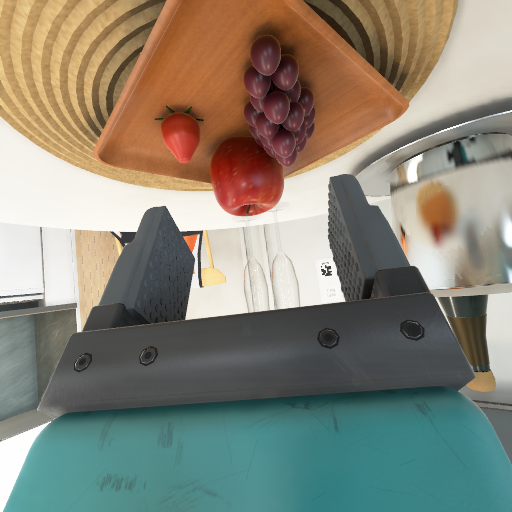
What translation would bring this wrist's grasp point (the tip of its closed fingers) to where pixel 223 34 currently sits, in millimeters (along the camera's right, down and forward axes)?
(-17, -108, 22)

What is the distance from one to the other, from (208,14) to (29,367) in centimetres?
204.7

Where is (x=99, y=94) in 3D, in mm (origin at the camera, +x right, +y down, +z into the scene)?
(-111, -115, 194)

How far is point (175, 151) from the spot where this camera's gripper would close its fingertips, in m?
0.120

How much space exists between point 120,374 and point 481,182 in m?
0.410

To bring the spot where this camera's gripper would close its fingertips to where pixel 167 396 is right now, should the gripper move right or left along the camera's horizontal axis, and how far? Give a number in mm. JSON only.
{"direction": "left", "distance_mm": 18}

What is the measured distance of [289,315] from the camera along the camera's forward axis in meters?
0.067

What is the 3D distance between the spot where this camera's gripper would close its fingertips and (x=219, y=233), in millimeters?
1449

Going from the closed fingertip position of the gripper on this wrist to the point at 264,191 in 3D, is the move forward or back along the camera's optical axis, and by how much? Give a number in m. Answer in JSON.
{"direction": "forward", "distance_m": 0.118}

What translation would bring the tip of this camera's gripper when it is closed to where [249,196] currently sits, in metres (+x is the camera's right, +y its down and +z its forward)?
(-0.004, -0.038, 0.117)

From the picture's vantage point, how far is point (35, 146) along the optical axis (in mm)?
251

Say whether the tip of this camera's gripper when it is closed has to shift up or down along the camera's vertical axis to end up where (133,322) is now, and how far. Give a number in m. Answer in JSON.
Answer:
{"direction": "down", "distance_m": 0.038}

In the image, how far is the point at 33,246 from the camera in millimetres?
1172

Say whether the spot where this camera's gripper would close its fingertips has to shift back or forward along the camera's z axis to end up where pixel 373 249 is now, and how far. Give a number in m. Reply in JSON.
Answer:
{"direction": "back", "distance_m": 0.048}

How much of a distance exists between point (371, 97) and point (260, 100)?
102 mm

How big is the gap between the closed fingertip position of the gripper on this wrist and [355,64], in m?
0.130

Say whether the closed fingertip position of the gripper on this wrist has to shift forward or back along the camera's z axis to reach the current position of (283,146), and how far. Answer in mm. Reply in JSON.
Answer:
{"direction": "forward", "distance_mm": 66}

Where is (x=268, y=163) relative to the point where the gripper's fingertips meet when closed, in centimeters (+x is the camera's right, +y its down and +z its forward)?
(1.3, -6.8, 11.8)

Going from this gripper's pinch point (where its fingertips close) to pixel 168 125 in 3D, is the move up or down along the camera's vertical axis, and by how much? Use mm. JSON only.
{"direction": "up", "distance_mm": 82}

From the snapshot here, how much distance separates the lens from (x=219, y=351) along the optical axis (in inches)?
2.52
